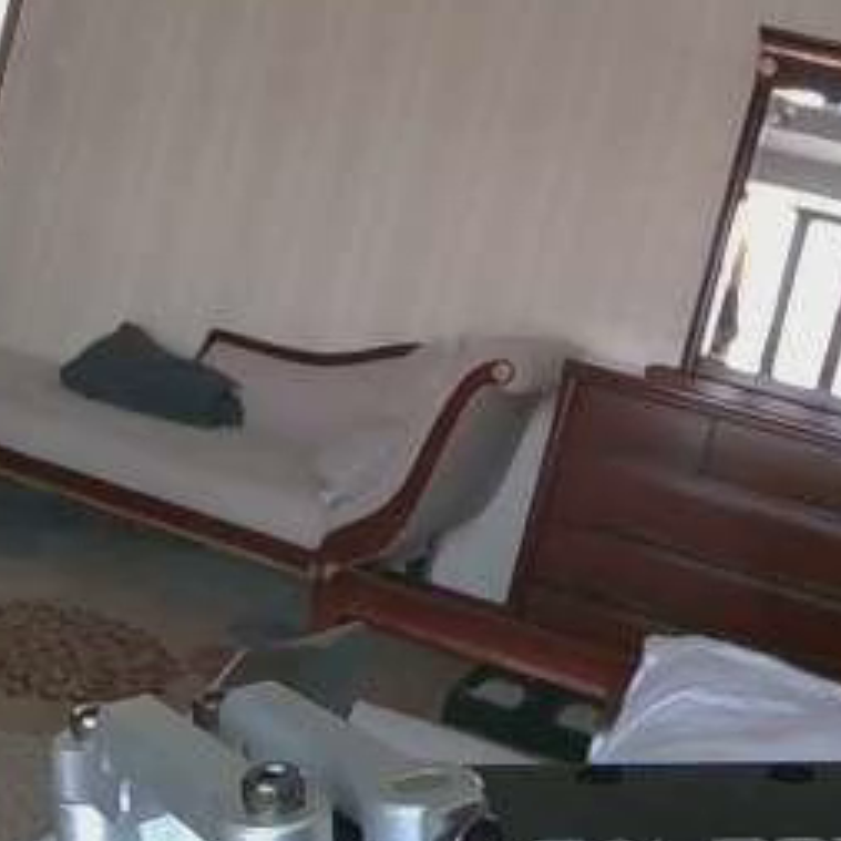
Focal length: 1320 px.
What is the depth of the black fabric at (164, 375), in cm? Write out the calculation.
True size ≈ 45.6 cm
Edge pixels: (81, 352), (241, 398)
Apparent size = sqrt((241 - 81)^2 + (398 - 352)^2) = 166 px
Depth = focal length * true size / apparent size = 1320 * 45.6 / 166 = 362.6 cm
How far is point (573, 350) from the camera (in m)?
3.444
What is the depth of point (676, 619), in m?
3.253
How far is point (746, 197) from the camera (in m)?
3.648
